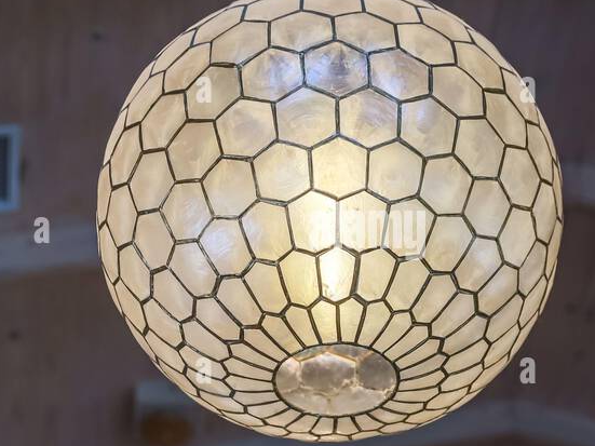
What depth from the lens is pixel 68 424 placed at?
509cm

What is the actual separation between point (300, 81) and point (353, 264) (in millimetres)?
198

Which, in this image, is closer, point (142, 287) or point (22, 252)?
point (142, 287)

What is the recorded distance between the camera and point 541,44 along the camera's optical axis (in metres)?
4.47

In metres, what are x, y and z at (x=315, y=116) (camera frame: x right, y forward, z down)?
(0.02, 1.67, -0.11)

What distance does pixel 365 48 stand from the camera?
67.9 inches

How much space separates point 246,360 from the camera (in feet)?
5.73

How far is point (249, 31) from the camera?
1.77 meters

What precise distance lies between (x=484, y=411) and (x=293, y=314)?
3796 millimetres

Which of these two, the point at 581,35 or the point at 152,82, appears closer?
the point at 152,82

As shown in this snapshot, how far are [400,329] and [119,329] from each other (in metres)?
3.23

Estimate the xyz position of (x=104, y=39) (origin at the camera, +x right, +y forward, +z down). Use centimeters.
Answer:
(-49, 420, -46)

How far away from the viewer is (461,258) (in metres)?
1.69

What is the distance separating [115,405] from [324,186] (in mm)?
3520

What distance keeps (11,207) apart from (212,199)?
284 centimetres

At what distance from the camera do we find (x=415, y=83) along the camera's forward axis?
171cm

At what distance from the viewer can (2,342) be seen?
4.80 m

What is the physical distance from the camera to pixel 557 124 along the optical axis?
4.61 m

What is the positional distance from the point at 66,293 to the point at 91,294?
2.8 inches

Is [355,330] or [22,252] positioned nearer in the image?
[355,330]

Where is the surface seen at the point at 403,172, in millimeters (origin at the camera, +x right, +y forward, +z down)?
(107, 1660, -51)
